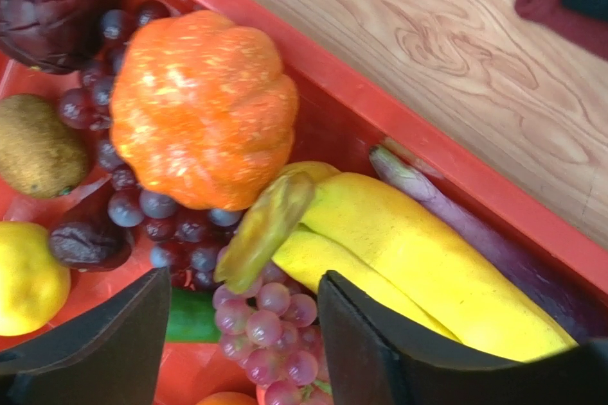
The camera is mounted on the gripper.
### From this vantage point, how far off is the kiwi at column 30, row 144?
24.2 centimeters from the camera.

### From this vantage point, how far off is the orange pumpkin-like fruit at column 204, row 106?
14.9 centimeters from the camera.

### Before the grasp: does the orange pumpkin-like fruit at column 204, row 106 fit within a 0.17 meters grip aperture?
Yes.

